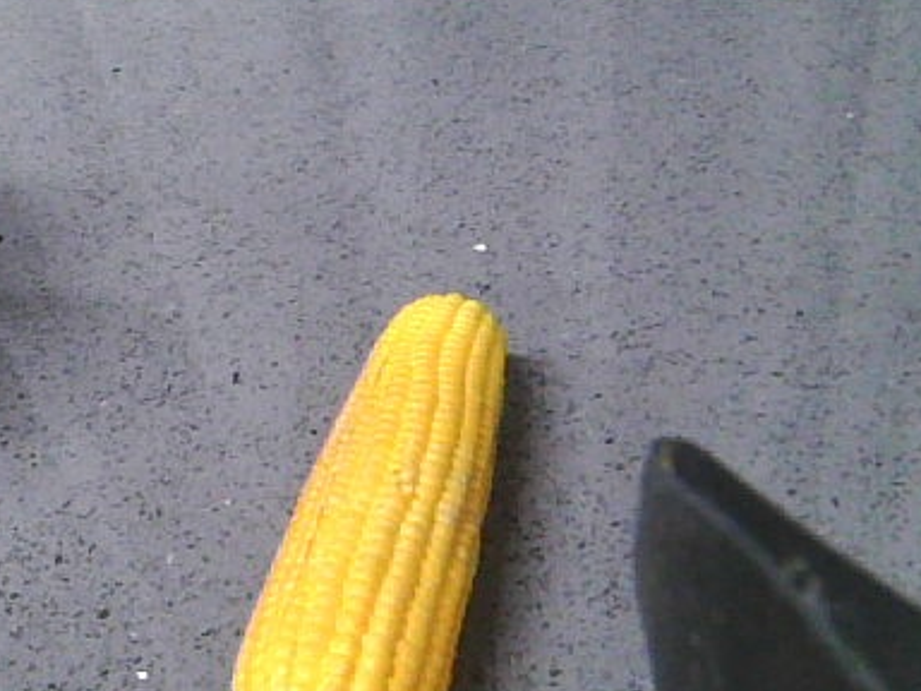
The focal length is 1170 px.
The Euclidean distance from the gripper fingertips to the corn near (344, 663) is 17 centimeters.
